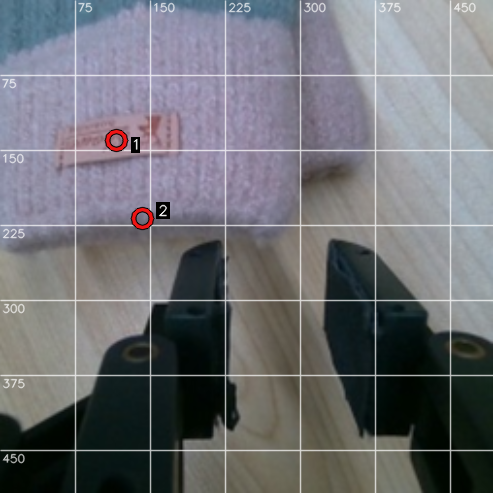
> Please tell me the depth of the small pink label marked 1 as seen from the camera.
10.9 cm.
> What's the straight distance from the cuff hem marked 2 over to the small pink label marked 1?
2.0 cm.
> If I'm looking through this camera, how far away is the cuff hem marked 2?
10.8 cm.
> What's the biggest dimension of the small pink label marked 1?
3.2 cm.
